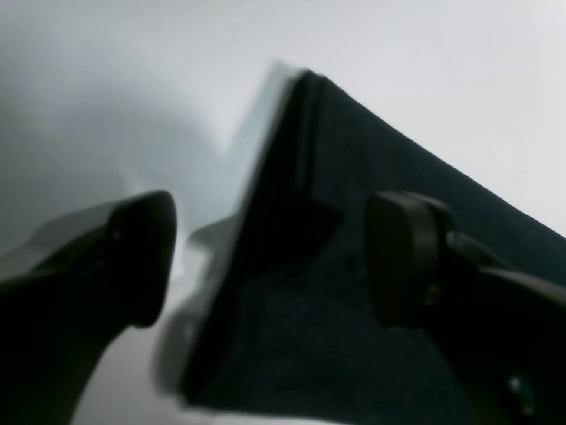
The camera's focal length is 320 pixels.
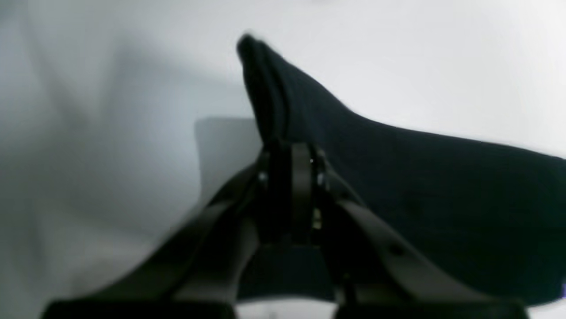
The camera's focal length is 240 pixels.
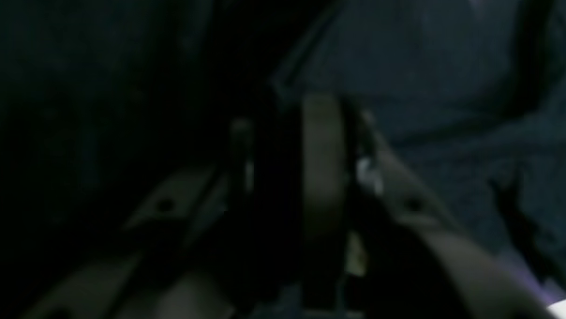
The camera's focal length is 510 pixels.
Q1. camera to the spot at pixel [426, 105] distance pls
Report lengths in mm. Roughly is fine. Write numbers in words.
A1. One hundred seventy-five millimetres

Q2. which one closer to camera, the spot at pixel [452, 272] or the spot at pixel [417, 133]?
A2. The spot at pixel [452, 272]

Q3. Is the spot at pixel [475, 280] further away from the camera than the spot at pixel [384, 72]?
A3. No

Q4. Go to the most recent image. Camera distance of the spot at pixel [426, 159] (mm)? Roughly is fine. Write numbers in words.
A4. One hundred seventy-three millimetres

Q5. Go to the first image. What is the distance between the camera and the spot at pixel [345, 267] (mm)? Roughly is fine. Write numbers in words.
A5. One hundred fifty-eight millimetres

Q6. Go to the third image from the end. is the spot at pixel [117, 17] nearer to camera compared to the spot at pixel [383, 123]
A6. Yes

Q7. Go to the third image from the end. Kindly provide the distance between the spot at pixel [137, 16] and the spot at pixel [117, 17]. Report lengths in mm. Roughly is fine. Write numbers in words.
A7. Eight millimetres

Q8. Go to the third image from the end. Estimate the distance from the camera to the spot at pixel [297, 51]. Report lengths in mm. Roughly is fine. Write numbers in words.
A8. One hundred seventy millimetres

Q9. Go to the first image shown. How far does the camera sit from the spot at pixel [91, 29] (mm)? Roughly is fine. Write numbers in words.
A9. One hundred twenty-seven millimetres

